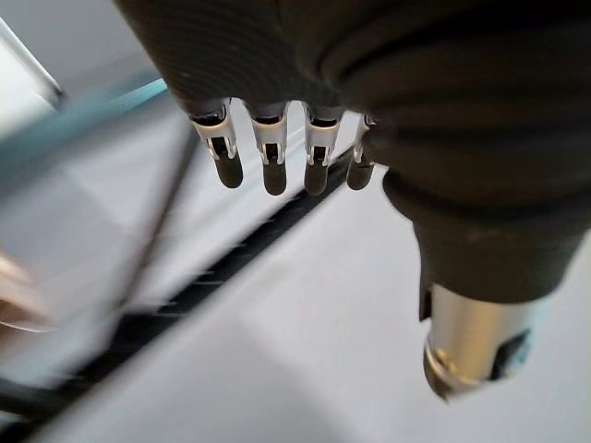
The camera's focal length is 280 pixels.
**Which one's nearer, the spot at x=191, y=62 or the spot at x=524, y=346? Format: JSON**
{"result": "spot at x=191, y=62"}

**Work out how far the spot at x=449, y=377 is from the camera's viewpoint. Report lengths in centimetres. Format: JSON**
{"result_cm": 13.1}

**What's the distance to the spot at x=78, y=396 from the camera position? Report lengths in centimetres. Format: JSON**
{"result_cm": 24.4}

**What's the distance to the spot at x=239, y=56 from the camera position? Report lengths in centimetres. Format: JSON**
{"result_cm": 6.4}

**How far off is the spot at x=526, y=87 from whoever took this picture? Report lengths in centimetres. Format: JSON**
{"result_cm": 3.9}

**The spot at x=78, y=396 is how far from the spot at x=191, y=62? Report lengths in centimetres. Format: JSON**
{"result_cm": 30.9}

**I'd like the distance from the camera to the spot at x=481, y=67. Report lengths in centimetres. Format: JSON**
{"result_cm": 4.0}

**What's the spatial distance between the spot at x=524, y=346 and the spot at x=481, y=67? Report lengths in centimetres. Format: JSON**
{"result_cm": 11.5}

